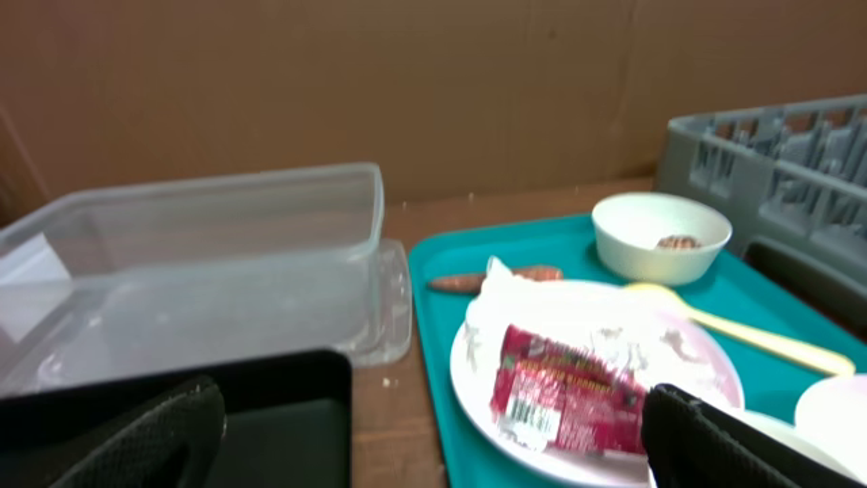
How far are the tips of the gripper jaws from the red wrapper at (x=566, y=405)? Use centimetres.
18.9cm

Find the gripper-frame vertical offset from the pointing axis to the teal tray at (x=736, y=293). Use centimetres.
Down by 13.6cm

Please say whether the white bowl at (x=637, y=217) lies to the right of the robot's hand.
Yes

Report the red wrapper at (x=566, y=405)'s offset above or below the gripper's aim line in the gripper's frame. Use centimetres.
Down by 12.4cm

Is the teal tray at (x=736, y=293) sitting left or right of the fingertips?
Right

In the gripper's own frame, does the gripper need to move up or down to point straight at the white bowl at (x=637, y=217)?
Down

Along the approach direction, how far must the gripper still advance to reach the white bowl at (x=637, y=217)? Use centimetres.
35.7cm

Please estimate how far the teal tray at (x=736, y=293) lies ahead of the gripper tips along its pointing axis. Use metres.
0.260m

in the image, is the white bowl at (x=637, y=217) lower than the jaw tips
No

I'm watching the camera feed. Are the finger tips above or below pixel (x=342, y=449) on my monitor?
Above

